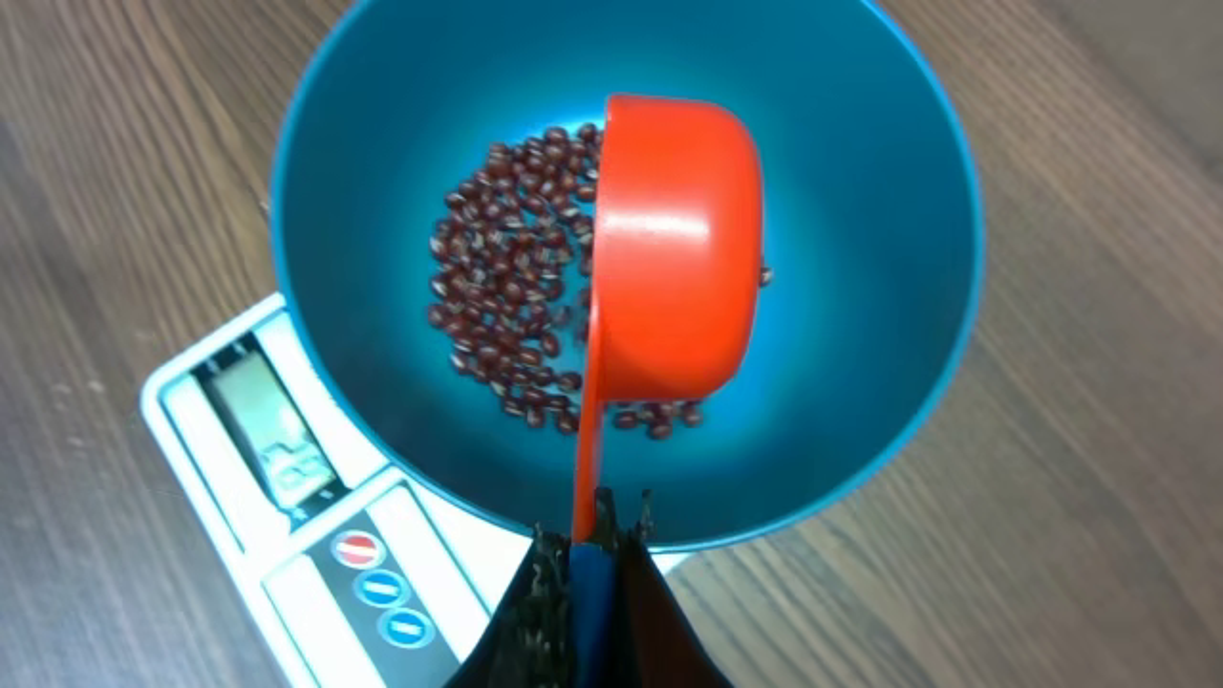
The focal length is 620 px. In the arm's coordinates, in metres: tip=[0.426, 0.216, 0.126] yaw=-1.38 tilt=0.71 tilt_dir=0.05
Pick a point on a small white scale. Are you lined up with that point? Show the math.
Small white scale: pixel (249, 440)
Going straight down, the gripper lands at: (563, 537)
Offset right in the image: about -0.106 m
Offset up in the image: about 0.031 m
Image right, in the arm's axes = (cos(yaw), sin(yaw)) = (cos(-1.38), sin(-1.38)) = (0.190, -0.982)
Image up, in the arm's axes = (-sin(yaw), cos(yaw)) = (0.982, 0.190)
Move = offset right * image right + offset up * image up = -0.106 * (0.190, -0.982) + 0.031 * (0.982, 0.190) = (0.010, 0.110) m
Target = tip + move = (0.426, 0.216) + (0.010, 0.110) = (0.436, 0.326) m
Distance to move = sqrt(0.010^2 + 0.110^2) = 0.110 m
Lined up (within 0.02 m)? 0.110 >= 0.02, so no
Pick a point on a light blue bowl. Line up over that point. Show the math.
Light blue bowl: pixel (862, 228)
Going straight down, the gripper lands at: (563, 537)
Offset right in the image: about 0.081 m
Offset up in the image: about 0.088 m
Image right, in the arm's axes = (cos(yaw), sin(yaw)) = (cos(-1.38), sin(-1.38)) = (0.190, -0.982)
Image up, in the arm's axes = (-sin(yaw), cos(yaw)) = (0.982, 0.190)
Move = offset right * image right + offset up * image up = 0.081 * (0.190, -0.982) + 0.088 * (0.982, 0.190) = (0.102, -0.063) m
Target = tip + move = (0.426, 0.216) + (0.102, -0.063) = (0.528, 0.153) m
Distance to move = sqrt(0.102^2 + (-0.063)^2) = 0.120 m
Lined up before moving (within 0.02 m)? 0.120 >= 0.02, so no
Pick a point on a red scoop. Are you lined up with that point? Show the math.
Red scoop: pixel (667, 268)
Going straight down, the gripper lands at: (563, 537)
Offset right in the image: about 0.009 m
Offset up in the image: about 0.047 m
Image right, in the arm's axes = (cos(yaw), sin(yaw)) = (cos(-1.38), sin(-1.38)) = (0.190, -0.982)
Image up, in the arm's axes = (-sin(yaw), cos(yaw)) = (0.982, 0.190)
Move = offset right * image right + offset up * image up = 0.009 * (0.190, -0.982) + 0.047 * (0.982, 0.190) = (0.048, 0.000) m
Target = tip + move = (0.426, 0.216) + (0.048, 0.000) = (0.474, 0.216) m
Distance to move = sqrt(0.048^2 + 0.000^2) = 0.048 m
Lined up (within 0.02 m)? 0.048 >= 0.02, so no
